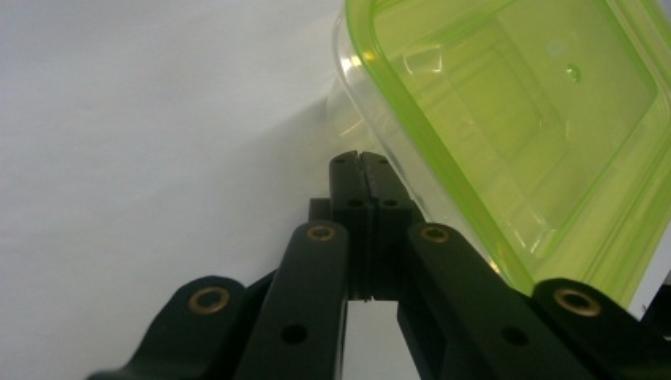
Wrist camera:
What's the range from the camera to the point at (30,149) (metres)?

0.090 metres

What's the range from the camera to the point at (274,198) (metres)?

0.113 metres

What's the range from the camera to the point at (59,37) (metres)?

0.098 metres

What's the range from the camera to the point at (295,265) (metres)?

0.065 metres

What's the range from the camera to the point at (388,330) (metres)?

0.119 metres

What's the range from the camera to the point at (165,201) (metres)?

0.100 metres

